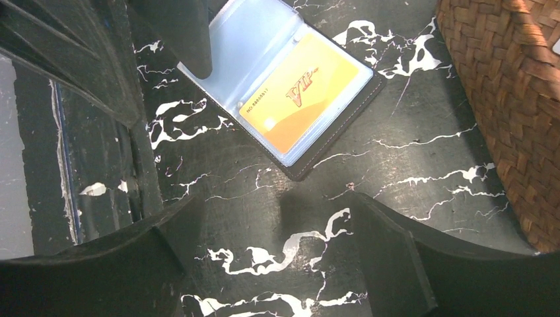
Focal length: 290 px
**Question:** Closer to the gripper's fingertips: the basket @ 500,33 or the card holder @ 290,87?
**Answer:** The card holder.

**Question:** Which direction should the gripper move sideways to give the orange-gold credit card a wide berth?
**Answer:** Left.

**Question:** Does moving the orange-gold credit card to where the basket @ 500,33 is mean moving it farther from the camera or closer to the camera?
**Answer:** Closer.

